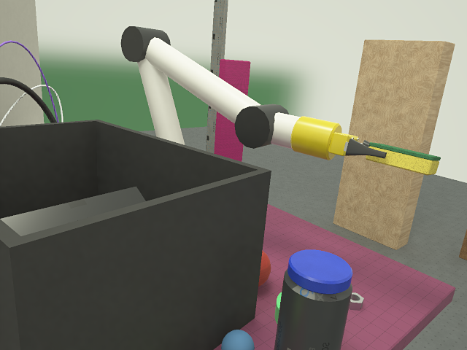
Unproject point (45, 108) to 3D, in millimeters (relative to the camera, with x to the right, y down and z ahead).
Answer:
(-378, -134, 751)

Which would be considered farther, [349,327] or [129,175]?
[129,175]

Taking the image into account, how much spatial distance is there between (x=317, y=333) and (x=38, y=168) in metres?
0.518

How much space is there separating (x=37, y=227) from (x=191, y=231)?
18.5 cm

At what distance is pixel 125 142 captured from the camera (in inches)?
25.30

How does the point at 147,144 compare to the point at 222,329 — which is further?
the point at 147,144

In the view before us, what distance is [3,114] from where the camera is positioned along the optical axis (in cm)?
410.1

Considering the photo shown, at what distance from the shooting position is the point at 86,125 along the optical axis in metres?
0.680

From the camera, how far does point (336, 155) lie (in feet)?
16.044

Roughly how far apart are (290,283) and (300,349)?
0.069 meters

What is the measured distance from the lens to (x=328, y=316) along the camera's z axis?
0.367 meters

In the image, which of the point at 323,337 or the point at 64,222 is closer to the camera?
the point at 323,337

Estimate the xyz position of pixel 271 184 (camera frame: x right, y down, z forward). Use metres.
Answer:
(0.363, 0.086, 3.536)

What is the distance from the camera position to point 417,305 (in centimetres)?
59.2

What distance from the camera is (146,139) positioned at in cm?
60.2

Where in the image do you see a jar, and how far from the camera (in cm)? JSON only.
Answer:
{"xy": [314, 302], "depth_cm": 36.4}

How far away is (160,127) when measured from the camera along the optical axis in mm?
830

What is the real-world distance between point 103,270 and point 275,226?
0.566 m
